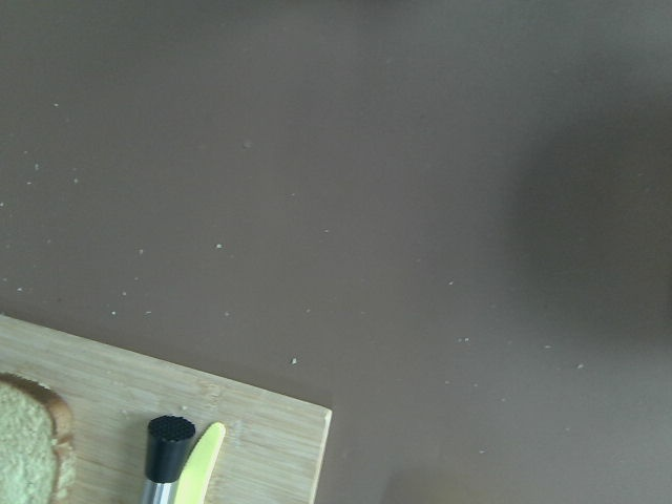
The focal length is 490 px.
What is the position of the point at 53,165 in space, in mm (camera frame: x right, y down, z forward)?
(-221, -66, 378)

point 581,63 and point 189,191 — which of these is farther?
point 189,191

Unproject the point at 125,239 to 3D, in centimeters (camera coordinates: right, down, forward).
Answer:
(-16.1, -0.8, 37.0)

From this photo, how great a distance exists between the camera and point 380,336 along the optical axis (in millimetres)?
336

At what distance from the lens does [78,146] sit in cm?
37.2

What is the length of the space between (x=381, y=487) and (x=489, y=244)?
186 millimetres

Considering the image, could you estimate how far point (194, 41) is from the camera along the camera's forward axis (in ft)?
1.14

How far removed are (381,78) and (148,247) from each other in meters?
0.21

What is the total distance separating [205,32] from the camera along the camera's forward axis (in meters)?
0.35

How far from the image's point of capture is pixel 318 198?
1.110ft

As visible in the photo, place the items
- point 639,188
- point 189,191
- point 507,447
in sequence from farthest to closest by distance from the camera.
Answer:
point 189,191 → point 507,447 → point 639,188

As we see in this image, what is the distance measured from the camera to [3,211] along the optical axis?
0.39 meters

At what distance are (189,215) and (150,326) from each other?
90 mm

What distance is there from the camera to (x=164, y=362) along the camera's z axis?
1.162 ft

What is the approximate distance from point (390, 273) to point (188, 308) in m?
0.15

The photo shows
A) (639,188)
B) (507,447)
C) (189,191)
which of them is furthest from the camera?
(189,191)

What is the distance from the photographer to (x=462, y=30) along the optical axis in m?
0.31

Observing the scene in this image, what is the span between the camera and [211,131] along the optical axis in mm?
350

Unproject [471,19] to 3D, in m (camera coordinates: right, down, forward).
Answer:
(0.086, -0.148, 0.311)

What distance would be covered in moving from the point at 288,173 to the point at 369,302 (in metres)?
0.11

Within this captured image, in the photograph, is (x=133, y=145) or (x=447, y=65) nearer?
(x=447, y=65)

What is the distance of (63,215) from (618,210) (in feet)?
1.30
